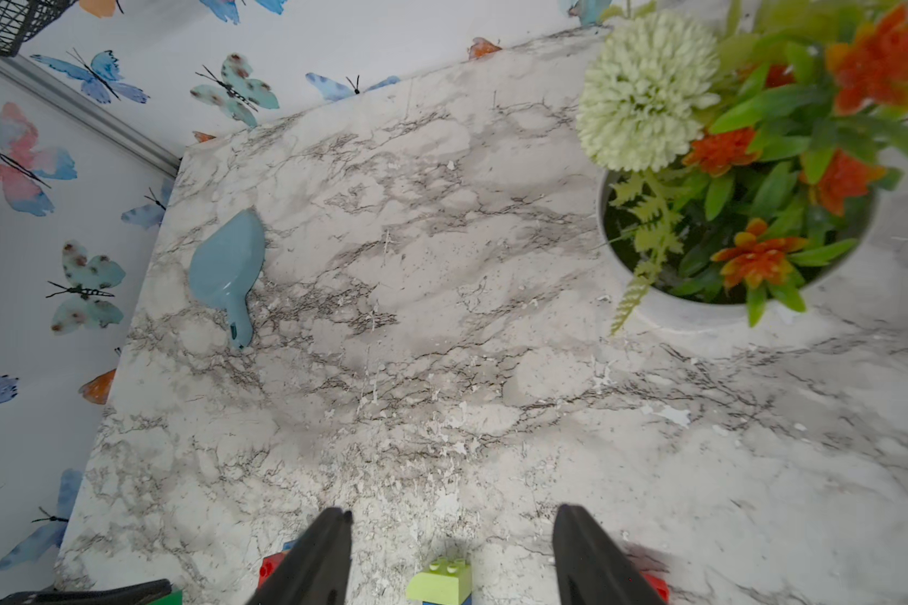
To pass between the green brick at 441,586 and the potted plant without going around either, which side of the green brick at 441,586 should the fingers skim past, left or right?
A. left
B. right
B
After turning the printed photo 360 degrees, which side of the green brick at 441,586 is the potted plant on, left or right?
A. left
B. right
B
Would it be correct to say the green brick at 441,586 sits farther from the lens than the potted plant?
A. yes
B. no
A
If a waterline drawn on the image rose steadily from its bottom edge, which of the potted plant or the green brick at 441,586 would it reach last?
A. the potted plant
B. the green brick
A
